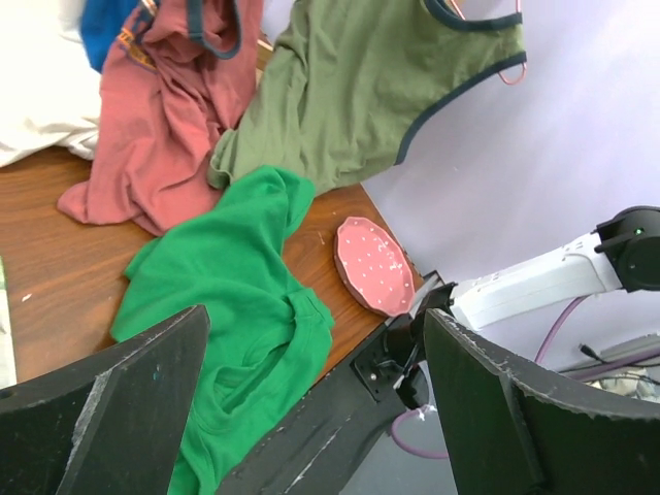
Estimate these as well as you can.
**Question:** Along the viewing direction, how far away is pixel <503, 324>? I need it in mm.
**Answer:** Pixel <503, 324> sits about 837 mm away.

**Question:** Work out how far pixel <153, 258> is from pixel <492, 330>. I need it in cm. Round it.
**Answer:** Estimated: 70 cm.

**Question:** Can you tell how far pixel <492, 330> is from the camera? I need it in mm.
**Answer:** Depth: 854 mm.

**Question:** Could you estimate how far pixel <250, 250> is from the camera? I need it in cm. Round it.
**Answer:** Roughly 50 cm from the viewpoint.

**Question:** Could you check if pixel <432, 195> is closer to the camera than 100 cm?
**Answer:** yep

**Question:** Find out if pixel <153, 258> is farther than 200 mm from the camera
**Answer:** yep

